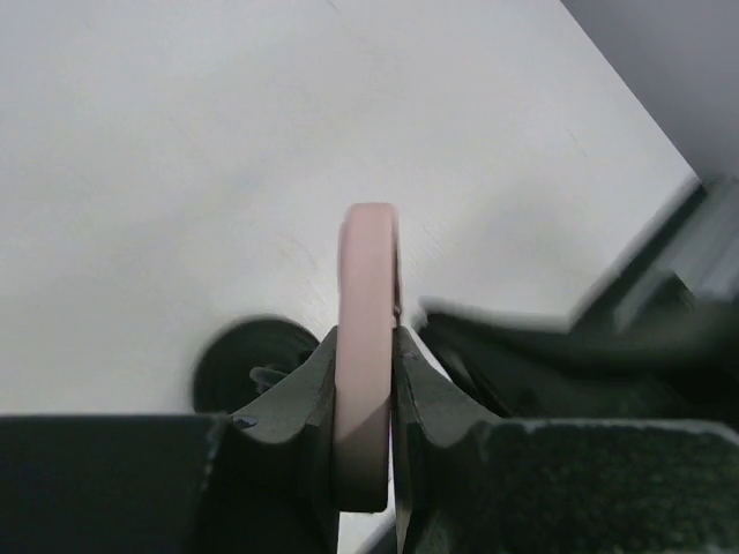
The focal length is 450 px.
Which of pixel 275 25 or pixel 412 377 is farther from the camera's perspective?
pixel 275 25

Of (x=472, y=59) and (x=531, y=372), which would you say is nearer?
(x=531, y=372)

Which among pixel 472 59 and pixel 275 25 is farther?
pixel 472 59

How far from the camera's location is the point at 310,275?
38.1cm

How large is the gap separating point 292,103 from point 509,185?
0.724ft

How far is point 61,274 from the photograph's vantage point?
0.334 meters

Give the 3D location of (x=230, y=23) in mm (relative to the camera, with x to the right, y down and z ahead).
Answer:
(-127, -233, 402)

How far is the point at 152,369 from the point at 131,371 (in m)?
0.015

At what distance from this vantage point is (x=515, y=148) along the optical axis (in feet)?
1.494

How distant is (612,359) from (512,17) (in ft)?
1.527

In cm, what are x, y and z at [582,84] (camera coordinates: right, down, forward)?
(23.1, -22.0, 49.4)

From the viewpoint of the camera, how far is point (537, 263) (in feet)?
1.437

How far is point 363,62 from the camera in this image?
1.407 ft

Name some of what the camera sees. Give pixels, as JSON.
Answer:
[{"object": "phone stand", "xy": [248, 360]}]

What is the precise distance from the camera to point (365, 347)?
4.00 inches

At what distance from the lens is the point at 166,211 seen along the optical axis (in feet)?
1.184

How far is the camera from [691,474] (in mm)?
32

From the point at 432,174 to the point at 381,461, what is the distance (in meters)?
0.362
